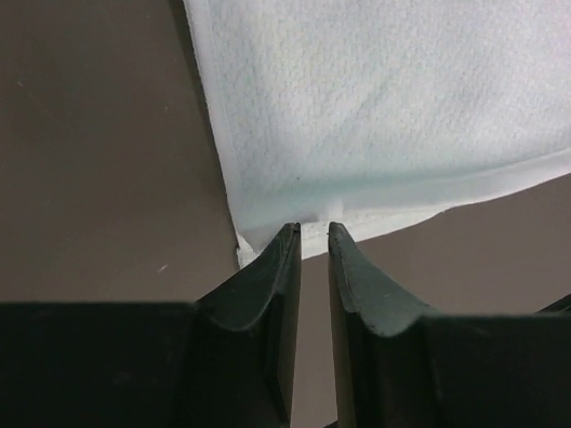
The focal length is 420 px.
Would lining up on the towel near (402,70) mean heading right? Answer yes or no.
Yes.
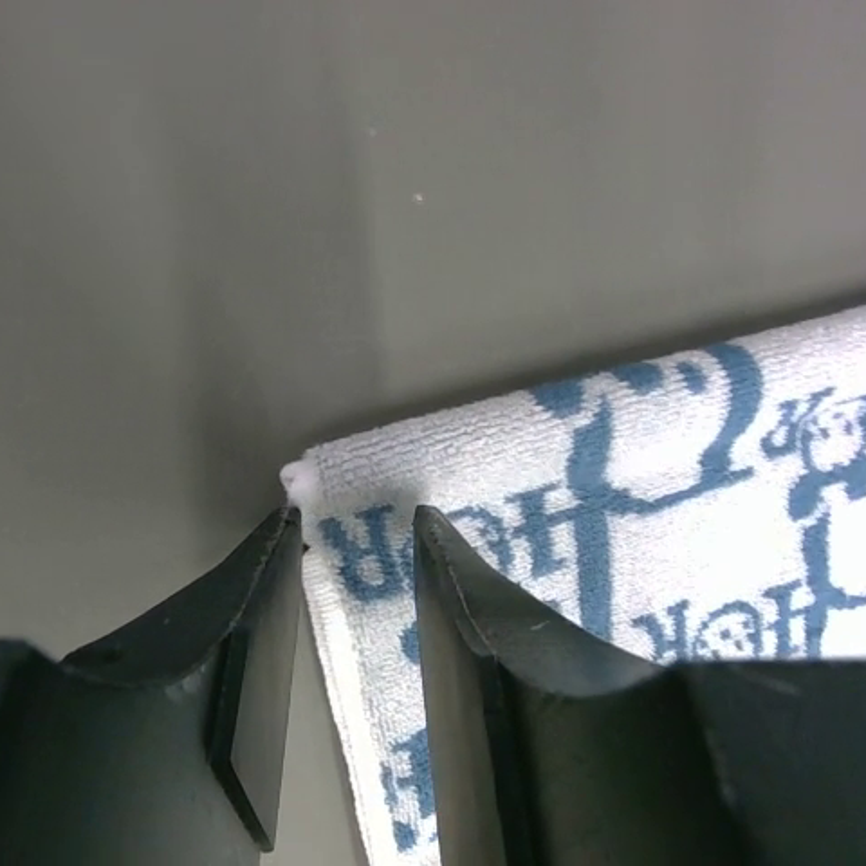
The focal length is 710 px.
Would lining up on the towel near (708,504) mean heading right? Answer yes or no.
Yes.
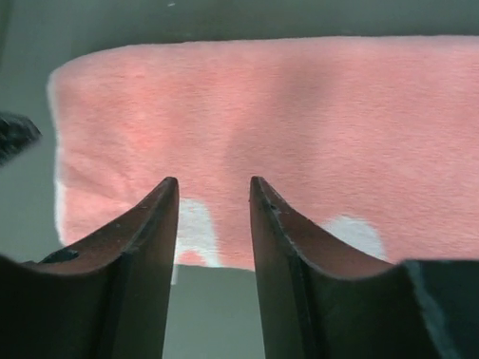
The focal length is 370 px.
Would lining up on the coral towel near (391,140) mean heading right? Answer yes or no.
Yes.
